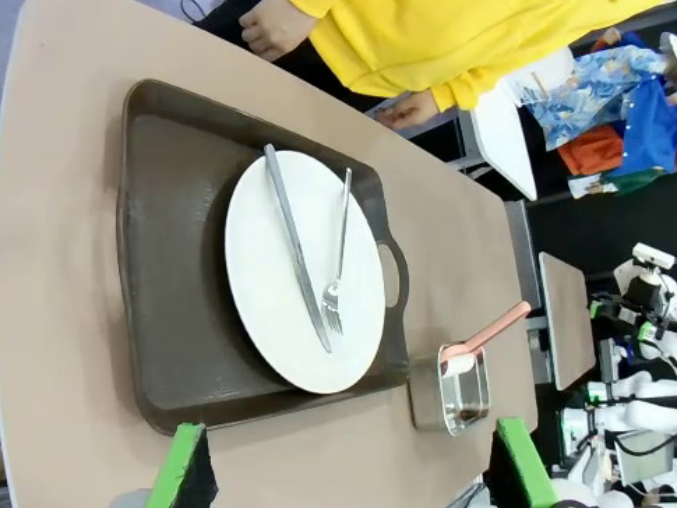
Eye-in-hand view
Input: How far is the tray at pixel 170,272 from where the picture was taken? [m] Use a full sentence.
Output: From where the picture was taken, the tray at pixel 170,272 is about 0.400 m away.
Input: Which is nearer in depth, the spot at pixel 437,223 or the spot at pixel 628,420? Use a full sentence.
Output: Between the spot at pixel 437,223 and the spot at pixel 628,420, the lens is nearest to the spot at pixel 437,223.
Input: Please compute the straight-line distance between the tray at pixel 170,272 and the spot at pixel 52,124. [m] Use a full sentence.
Output: The spot at pixel 52,124 lies at a distance from the tray at pixel 170,272 of about 0.154 m.
Input: farther from camera: the spot at pixel 52,124 or the spot at pixel 233,211? Use a full sentence.
Output: Measured from the camera, the farther of the spot at pixel 52,124 and the spot at pixel 233,211 is the spot at pixel 233,211.
